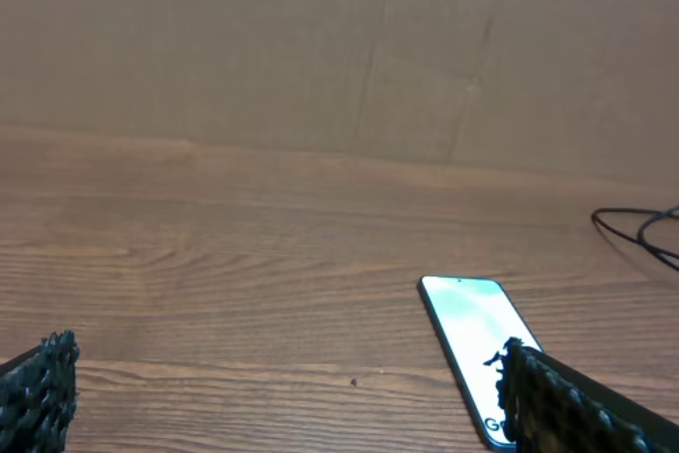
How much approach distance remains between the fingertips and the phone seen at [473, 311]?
The forward distance from the fingertips along the gripper's axis to the phone seen at [473, 311] is 8.6 inches.
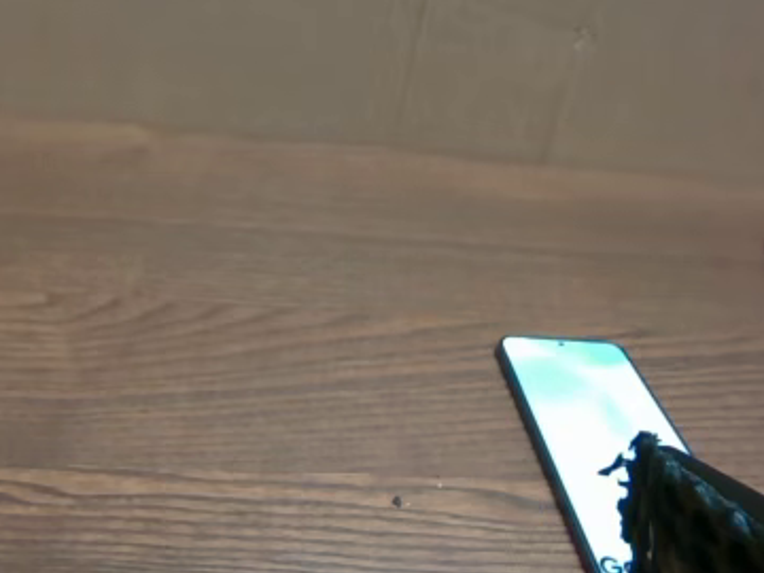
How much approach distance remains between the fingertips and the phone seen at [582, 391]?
The forward distance from the fingertips along the gripper's axis to the phone seen at [582, 391] is 8.6 inches.
